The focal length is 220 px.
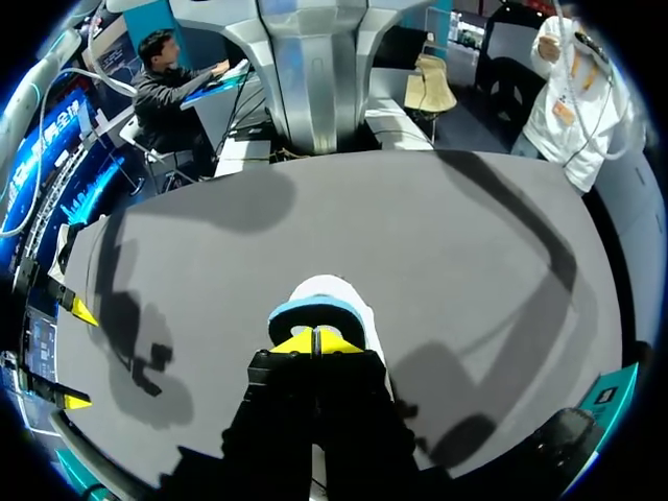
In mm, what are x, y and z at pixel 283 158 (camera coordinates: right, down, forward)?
(-159, -332, 742)

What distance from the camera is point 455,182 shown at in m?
0.339

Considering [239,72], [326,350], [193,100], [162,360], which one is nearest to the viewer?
[326,350]

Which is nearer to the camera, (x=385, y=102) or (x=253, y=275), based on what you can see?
(x=253, y=275)

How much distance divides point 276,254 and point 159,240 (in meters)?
0.239

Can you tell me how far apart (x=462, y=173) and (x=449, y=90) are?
4.746 ft

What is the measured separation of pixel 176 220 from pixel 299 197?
23.2cm

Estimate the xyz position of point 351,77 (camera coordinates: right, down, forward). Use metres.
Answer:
(0.069, -0.497, 0.493)

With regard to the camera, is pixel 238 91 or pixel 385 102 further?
pixel 385 102

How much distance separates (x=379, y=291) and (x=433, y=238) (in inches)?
4.52

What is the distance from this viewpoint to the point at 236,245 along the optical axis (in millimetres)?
301

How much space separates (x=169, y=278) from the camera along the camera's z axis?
0.282 metres

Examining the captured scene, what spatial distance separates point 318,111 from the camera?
549mm

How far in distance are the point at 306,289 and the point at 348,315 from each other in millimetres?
32

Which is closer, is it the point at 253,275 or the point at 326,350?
the point at 326,350

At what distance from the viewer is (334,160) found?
0.372m

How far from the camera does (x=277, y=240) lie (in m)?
0.301

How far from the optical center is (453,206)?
31.4cm

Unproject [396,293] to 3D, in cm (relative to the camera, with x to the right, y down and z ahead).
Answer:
(8.4, 5.3, 25.7)

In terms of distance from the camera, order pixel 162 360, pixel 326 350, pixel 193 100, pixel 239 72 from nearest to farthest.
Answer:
pixel 326 350
pixel 162 360
pixel 193 100
pixel 239 72

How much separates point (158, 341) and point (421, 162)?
0.535 meters

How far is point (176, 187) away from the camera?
1.452m

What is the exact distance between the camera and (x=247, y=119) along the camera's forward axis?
0.842m
